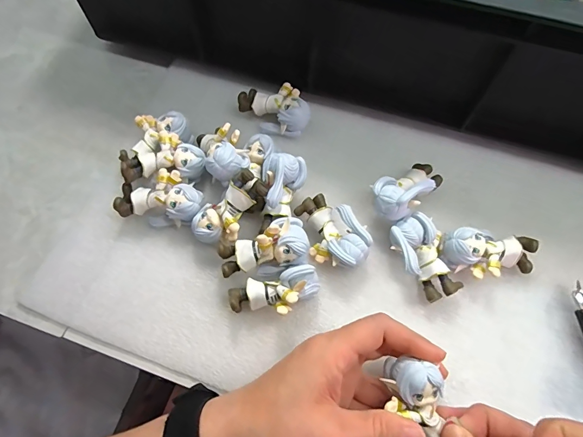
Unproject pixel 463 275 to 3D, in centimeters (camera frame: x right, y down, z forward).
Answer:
(12.9, 4.3, 27.7)

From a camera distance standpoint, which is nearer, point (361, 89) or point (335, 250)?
point (335, 250)

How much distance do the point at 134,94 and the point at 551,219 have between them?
1.248 feet

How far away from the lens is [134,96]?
35.4 cm

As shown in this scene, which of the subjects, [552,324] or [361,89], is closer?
[552,324]

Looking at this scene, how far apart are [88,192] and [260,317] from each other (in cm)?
18.0

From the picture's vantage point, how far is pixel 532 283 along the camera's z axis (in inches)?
10.84

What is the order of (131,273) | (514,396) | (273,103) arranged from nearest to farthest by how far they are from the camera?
(514,396)
(131,273)
(273,103)

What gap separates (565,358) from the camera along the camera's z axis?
25.4 cm

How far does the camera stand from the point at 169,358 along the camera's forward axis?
0.850 ft

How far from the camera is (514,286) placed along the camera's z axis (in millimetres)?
276

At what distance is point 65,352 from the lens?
75.8 cm

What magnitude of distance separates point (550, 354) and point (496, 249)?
79mm

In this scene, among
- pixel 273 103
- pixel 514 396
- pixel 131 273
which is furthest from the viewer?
pixel 273 103

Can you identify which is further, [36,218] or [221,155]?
[36,218]

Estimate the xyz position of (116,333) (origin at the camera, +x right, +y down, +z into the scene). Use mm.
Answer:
(-125, 82, 263)

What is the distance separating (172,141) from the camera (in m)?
0.293

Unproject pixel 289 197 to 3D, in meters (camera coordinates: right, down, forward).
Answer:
(-0.002, -0.016, 0.284)

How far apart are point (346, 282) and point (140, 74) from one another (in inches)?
11.17

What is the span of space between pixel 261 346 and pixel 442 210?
0.182 meters

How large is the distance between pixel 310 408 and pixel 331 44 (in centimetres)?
26.3

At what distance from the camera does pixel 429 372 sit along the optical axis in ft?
0.677

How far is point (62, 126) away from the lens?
341 mm
